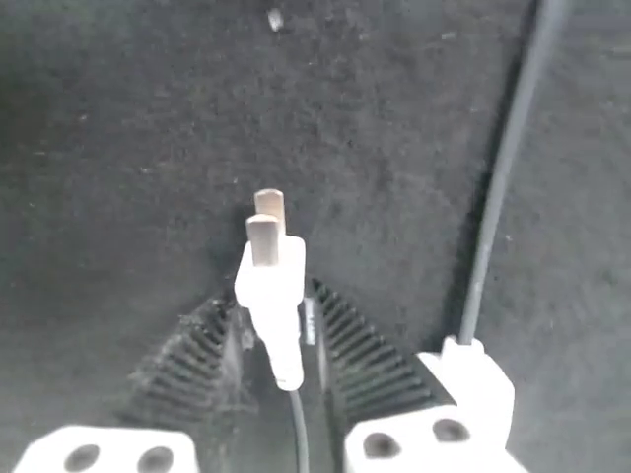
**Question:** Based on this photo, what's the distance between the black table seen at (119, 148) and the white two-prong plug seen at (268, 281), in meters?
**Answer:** 0.05 m

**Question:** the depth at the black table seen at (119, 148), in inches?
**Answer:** 4 in

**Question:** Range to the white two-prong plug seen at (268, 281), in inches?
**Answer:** 4 in

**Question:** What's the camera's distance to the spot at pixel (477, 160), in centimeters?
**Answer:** 12 cm

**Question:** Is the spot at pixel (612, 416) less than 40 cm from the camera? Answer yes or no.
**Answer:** yes

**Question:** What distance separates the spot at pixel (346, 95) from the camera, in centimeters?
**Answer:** 11 cm

